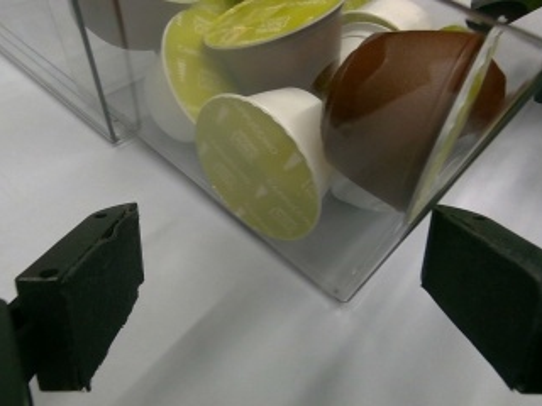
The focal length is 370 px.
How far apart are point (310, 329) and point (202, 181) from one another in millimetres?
71

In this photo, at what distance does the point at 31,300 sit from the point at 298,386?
0.283 feet

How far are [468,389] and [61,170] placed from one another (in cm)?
17.8

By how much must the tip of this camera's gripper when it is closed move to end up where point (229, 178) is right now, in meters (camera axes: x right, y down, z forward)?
(-0.017, -0.016, 0.017)

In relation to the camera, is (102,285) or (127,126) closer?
(102,285)

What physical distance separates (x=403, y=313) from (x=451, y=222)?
0.062m

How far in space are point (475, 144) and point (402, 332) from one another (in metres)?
0.077

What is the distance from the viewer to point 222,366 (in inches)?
4.62

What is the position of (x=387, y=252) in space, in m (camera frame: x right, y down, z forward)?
(0.029, 0.013, 0.094)

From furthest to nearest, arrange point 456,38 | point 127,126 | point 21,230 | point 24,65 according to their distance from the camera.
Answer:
point 24,65 > point 127,126 > point 21,230 > point 456,38

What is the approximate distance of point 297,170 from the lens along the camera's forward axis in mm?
106

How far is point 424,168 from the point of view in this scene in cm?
8.4

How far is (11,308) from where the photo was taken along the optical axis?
0.060 m

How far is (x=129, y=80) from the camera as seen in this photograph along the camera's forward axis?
15.1 centimetres

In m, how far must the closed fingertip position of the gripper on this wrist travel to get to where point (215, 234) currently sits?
0.042

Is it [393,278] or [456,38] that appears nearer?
[456,38]

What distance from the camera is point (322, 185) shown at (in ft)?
0.347

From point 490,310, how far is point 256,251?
0.280 ft

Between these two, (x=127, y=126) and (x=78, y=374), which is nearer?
(x=78, y=374)

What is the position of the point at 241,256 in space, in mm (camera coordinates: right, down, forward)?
(-12, 21, 143)

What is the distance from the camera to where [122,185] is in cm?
15.7

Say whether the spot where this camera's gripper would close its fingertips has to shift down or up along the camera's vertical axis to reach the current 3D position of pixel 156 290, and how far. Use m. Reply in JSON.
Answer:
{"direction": "down", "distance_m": 0.024}

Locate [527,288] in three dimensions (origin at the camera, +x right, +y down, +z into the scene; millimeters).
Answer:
(45, 15, 67)

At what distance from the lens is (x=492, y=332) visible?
0.247 ft

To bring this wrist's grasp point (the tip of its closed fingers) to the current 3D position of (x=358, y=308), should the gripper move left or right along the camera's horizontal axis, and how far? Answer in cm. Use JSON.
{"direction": "right", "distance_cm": 2.9}

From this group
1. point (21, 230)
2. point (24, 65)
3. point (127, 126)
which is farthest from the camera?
point (24, 65)

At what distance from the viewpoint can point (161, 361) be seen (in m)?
0.116
